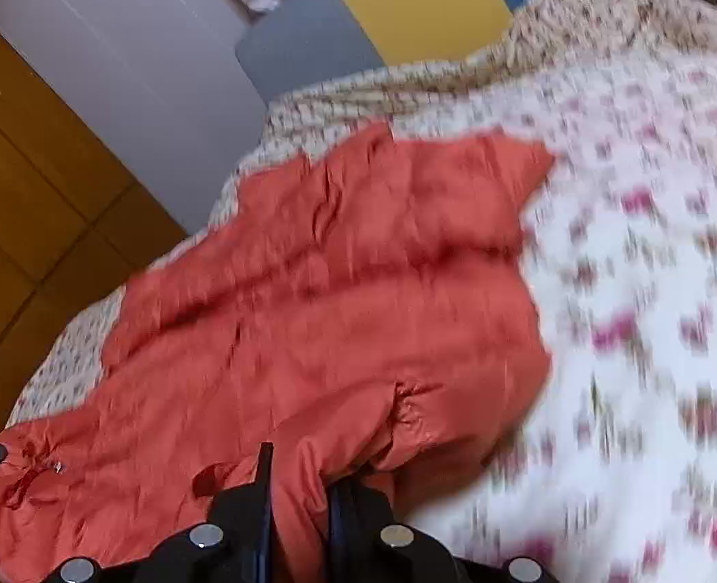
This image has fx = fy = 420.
Operator: The spot at pixel 10,526 further away than the spot at pixel 367,423? Yes or no?
Robot: Yes.
Operator: So how far away from us is the spot at pixel 422,345 in this picture? Tell me briefly.
Robot: 20.9 centimeters from the camera.
Operator: Along the viewing direction, how far away is the spot at pixel 123,355? Tell me briefly.
Robot: I'd estimate 42.6 centimeters.
Operator: Would you say the spot at pixel 351,447 sits under 5 centimeters away from the camera? Yes or no?
Robot: No.
Operator: Measure the straight-line distance from the spot at pixel 123,355 to the spot at pixel 438,210. Tell me briefly.
Robot: Estimated: 37.6 centimeters.
Operator: Of the spot at pixel 438,210 and the spot at pixel 276,112, which has the smaller depth? Tell me briefly.
Robot: The spot at pixel 438,210, it seems.
